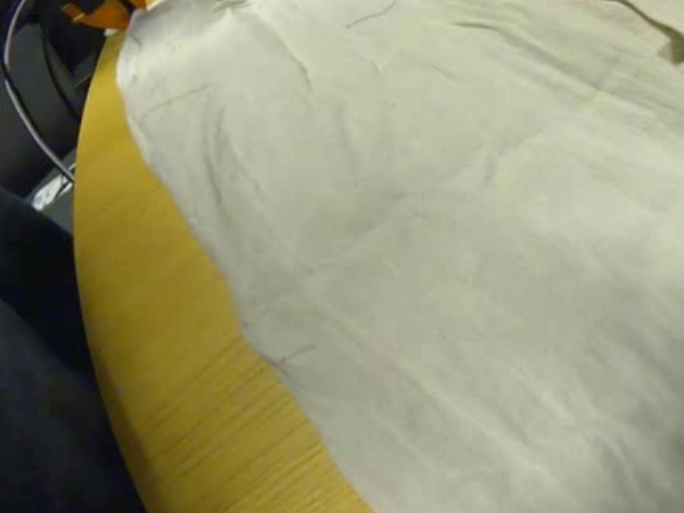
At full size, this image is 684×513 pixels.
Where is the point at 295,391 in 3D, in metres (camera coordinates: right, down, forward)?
(-0.016, 0.046, 0.157)

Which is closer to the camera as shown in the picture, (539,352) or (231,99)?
(539,352)

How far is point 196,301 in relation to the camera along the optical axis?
0.196 m

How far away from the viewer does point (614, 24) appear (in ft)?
0.649

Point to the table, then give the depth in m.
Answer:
(224, 445), 0.163 m

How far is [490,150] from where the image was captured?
0.564 feet

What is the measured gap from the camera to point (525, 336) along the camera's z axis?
0.132 meters

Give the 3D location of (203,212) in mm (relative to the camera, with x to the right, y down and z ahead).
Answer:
(-61, -24, 214)

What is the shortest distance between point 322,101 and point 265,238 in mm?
77

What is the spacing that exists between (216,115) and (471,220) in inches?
6.27

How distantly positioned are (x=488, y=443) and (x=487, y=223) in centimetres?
7.6

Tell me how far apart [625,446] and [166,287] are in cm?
18.3

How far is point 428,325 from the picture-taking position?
14.6cm

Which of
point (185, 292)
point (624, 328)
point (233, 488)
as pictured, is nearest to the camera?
point (624, 328)

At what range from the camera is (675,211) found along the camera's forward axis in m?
0.134

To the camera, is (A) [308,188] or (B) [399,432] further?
(A) [308,188]

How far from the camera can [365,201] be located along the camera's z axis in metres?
0.179

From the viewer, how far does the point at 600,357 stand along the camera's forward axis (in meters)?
0.121
